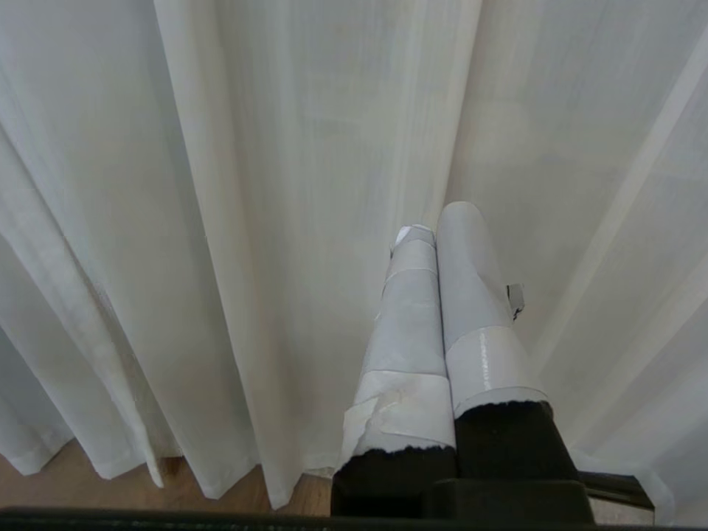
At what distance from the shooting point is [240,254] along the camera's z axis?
0.58 m

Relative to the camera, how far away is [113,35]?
0.44 meters

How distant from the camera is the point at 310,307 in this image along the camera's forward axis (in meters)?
0.66

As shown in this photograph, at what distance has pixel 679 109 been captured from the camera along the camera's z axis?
421 millimetres

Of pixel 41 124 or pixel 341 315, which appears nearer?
pixel 41 124

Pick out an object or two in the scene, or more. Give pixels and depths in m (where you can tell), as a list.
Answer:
- dark strip (616,487)
- curtains (254,184): 0.539 m

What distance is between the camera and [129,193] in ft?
1.72

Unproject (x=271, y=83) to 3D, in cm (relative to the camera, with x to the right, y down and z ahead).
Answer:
(-7.9, -17.6, 46.8)

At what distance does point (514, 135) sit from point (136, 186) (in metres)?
0.40

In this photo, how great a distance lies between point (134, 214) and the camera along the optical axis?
54.2cm

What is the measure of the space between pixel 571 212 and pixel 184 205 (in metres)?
0.44

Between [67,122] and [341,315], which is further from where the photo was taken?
[341,315]

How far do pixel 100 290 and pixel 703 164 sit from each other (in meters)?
0.70

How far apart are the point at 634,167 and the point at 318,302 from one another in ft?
1.36

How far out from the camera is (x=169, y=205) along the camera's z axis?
551 millimetres

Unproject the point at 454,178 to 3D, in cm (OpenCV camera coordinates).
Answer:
(11.1, -9.6, 51.2)

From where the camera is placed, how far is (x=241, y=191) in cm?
54.1
